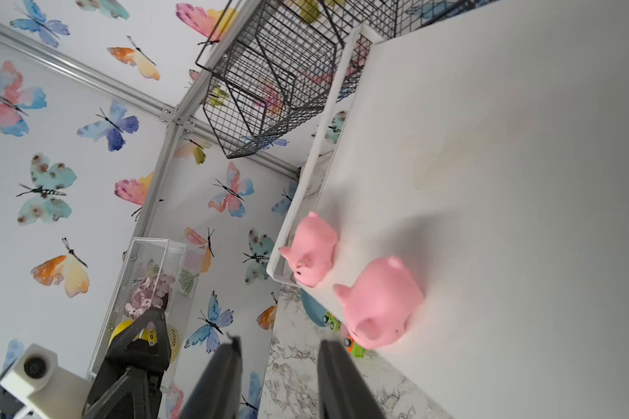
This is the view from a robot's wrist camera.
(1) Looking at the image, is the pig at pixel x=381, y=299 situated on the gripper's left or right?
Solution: Right.
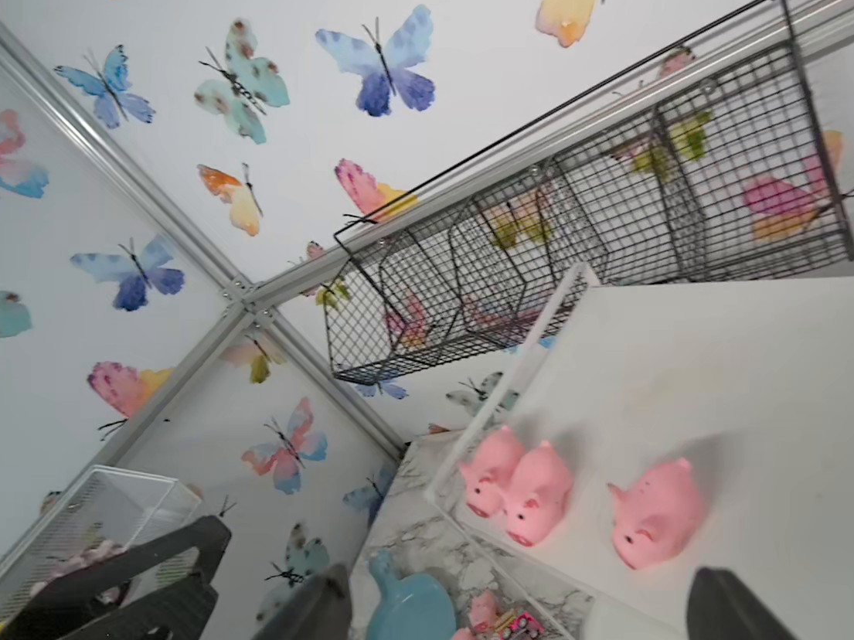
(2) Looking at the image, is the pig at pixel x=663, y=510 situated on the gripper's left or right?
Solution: Right.
